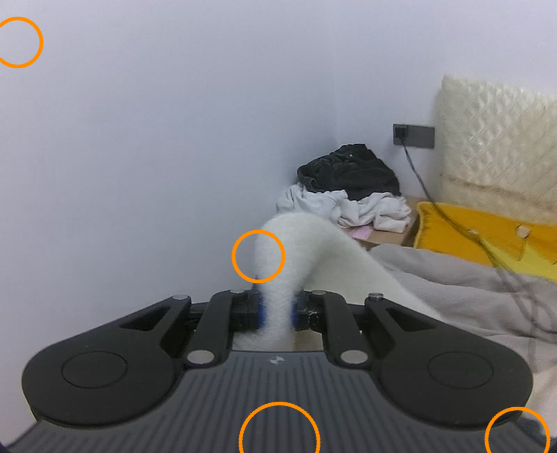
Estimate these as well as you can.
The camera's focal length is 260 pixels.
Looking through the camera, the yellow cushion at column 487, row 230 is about 58.3 cm away.
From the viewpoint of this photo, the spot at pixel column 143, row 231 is 54.1 cm away.
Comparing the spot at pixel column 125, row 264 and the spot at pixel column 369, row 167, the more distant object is the spot at pixel column 369, row 167.
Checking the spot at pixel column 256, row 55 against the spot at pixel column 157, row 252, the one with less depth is the spot at pixel column 157, row 252.
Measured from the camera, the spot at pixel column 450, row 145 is 74.6 cm away.
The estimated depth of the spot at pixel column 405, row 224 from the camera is 72.3 cm.
